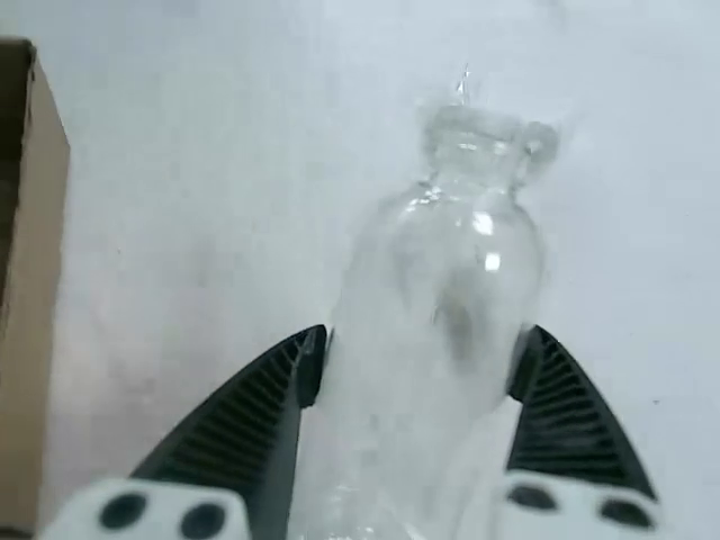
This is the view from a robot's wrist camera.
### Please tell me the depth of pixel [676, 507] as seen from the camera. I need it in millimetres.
190

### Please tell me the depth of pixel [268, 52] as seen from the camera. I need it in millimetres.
270

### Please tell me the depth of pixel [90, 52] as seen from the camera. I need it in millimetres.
240

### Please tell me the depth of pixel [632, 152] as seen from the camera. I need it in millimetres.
297

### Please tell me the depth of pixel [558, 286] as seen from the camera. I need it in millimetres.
232

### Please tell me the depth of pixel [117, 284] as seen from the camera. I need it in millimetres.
183

